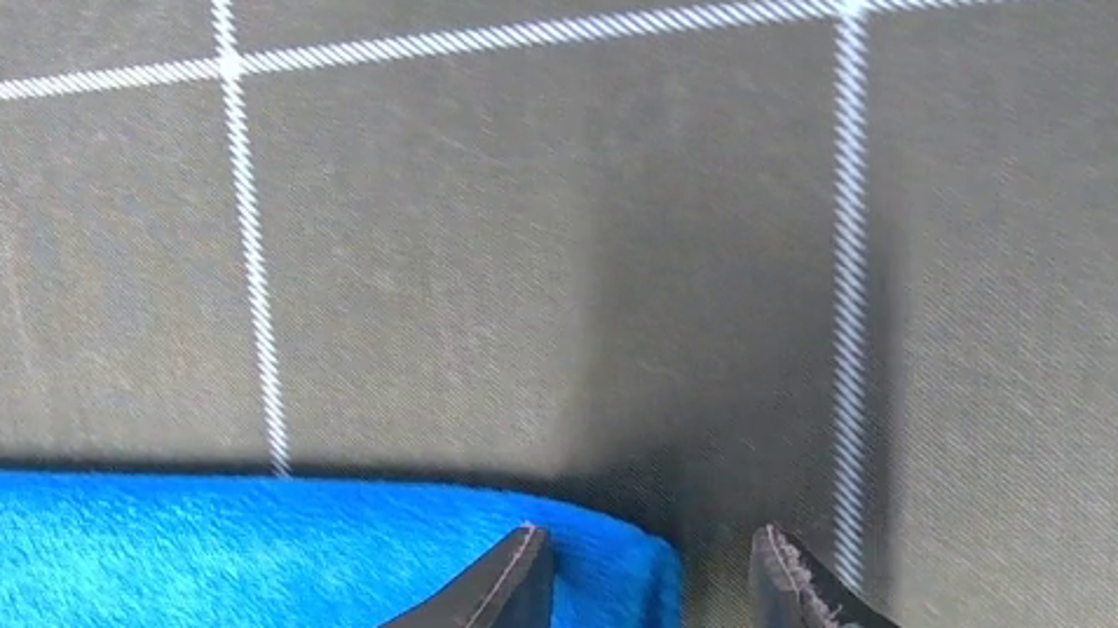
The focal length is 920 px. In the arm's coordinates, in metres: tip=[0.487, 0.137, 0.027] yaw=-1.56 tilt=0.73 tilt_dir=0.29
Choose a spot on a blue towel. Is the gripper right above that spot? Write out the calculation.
Blue towel: pixel (183, 591)
Spot straight below the gripper: (650, 551)
Error right in the picture ~ -0.090 m
Error up in the picture ~ -0.014 m
Picture right, in the arm's axes = (cos(yaw), sin(yaw)) = (cos(-1.56), sin(-1.56)) = (0.011, -1.000)
Picture up, in the arm's axes = (-sin(yaw), cos(yaw)) = (1.000, 0.011)
Move = error right * picture right + error up * picture up = -0.090 * (0.011, -1.000) + (-0.014) * (1.000, 0.011) = (-0.015, 0.090) m
Target = tip + move = (0.487, 0.137) + (-0.015, 0.090) = (0.472, 0.227) m
Length of the move = sqrt((-0.015)**2 + 0.090**2) = 0.091 m
Lined up (within 0.02 m)? 0.091 >= 0.02, so no
